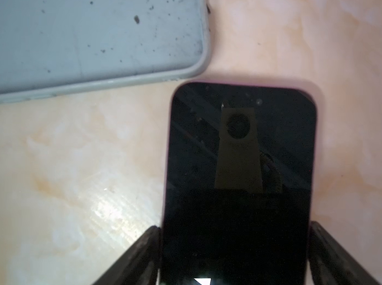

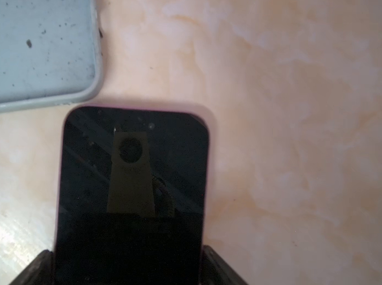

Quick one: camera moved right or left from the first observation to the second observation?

right

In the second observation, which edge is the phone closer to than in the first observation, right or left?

left

